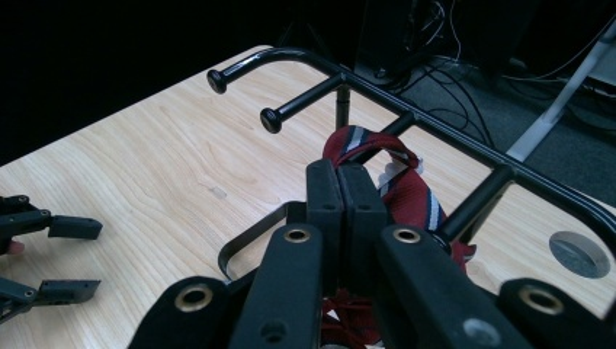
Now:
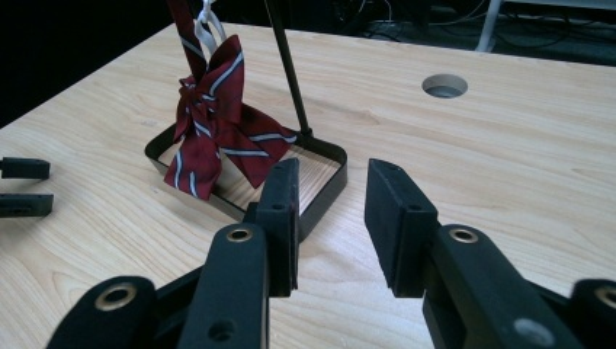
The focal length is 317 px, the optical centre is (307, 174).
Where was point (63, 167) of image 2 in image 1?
[114, 227]
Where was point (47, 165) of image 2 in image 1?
[99, 227]
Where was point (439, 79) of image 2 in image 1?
[567, 235]
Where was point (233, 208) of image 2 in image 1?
out of view
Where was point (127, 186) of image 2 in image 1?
hidden
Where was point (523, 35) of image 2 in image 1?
[595, 112]
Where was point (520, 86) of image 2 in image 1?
out of view
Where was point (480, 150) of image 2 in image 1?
out of view
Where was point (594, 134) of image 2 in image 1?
out of view
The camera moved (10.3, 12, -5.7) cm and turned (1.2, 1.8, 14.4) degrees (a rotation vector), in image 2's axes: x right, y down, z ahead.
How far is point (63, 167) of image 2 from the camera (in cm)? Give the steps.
In image 1: (114, 227)
Lens distortion: small
Without the rotation = (114, 227) rotated by (-1.2, -1.8, -14.4) degrees = (120, 284)
Shift in y = 284 - 167 = 117 px
Pixels from centre = 284 - 174 = 110 px
Depth = (focal length * move down - pixels from centre * move ahead) / shift = (317 * 12 - 110 * (-5.7)) / 117 = (3804 - (-627)) / 117 = 4431 / 117 = 37.9 cm
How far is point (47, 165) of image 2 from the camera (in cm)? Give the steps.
In image 1: (99, 227)
Lens distortion: small
Without the rotation = (99, 227) rotated by (-1.2, -1.8, -14.4) degrees = (105, 288)
Shift in y = 288 - 165 = 123 px
Pixels from centre = 288 - 174 = 114 px
Depth = (focal length * move down - pixels from centre * move ahead) / shift = (317 * 12 - 114 * (-5.7)) / 123 = (3804 - (-649.8)) / 123 = 4453.8 / 123 = 36.2 cm
